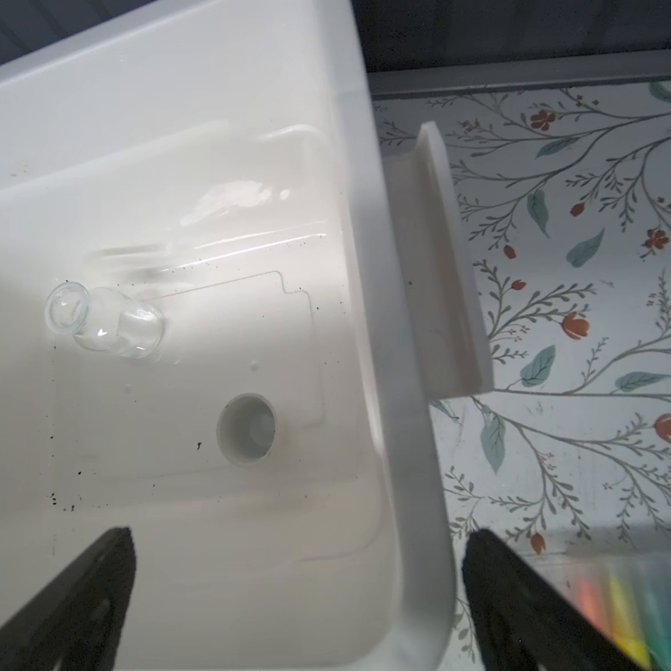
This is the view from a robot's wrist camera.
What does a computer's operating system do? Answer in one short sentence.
It manages the computer's hardware and lets other programs run.

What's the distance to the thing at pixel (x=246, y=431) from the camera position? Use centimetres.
28.6 centimetres

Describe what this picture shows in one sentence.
A gripper's view looks down into a white tub holding a small clear glass bottle and a white cylindrical thing, beside a white surface printed with orange flowers and green leaves.

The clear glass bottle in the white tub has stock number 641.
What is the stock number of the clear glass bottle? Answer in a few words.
Stock number 641

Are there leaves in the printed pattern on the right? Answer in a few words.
Yes, there are leaves.

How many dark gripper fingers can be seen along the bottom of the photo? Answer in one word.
Two

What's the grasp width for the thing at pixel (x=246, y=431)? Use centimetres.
4.5 centimetres

